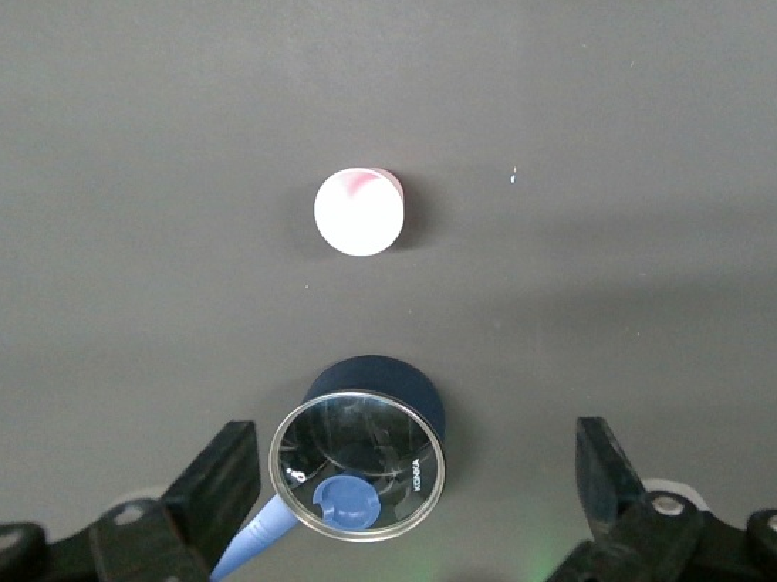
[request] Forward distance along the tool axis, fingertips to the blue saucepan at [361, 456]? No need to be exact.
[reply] The blue saucepan at [361, 456]: 14 in.
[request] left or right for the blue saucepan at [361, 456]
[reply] Confirmed: left.
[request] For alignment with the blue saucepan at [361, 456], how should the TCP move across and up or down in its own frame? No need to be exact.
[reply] Move 3 in to the left and 7 in down.
